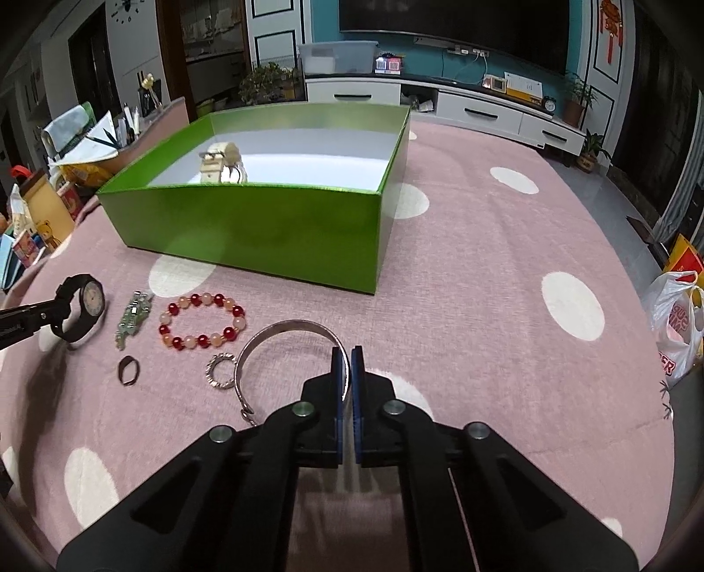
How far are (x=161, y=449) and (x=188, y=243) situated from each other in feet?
0.492

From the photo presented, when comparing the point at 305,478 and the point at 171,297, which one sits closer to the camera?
the point at 305,478

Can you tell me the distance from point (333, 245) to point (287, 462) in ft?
0.373

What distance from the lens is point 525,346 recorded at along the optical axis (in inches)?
5.68

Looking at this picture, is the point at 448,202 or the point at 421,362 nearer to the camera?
the point at 421,362

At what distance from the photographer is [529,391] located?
0.412 ft

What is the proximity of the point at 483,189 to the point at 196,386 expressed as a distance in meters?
0.322

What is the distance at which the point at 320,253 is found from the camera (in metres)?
0.156

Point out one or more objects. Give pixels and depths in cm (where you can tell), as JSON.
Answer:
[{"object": "dark ring", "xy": [129, 371]}, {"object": "green pendant", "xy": [132, 315], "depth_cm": 15.3}, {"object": "silver ring", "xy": [220, 372]}, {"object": "silver bangle", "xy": [281, 328]}, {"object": "beige watch", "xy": [220, 163], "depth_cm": 20.4}, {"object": "plastic bag", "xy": [678, 317]}]

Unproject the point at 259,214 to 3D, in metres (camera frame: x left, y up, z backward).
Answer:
(0.049, 0.040, -0.143)

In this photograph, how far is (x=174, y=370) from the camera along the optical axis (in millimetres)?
140

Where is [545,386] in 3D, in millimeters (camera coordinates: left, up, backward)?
(-121, -62, -125)

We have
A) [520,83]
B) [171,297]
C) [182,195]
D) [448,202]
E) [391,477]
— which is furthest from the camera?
[520,83]

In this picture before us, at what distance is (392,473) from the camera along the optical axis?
0.105 metres

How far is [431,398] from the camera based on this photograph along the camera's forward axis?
0.427ft

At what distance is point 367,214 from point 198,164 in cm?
30.9

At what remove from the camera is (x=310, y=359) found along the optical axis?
0.485 feet

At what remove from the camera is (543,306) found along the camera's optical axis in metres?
0.163
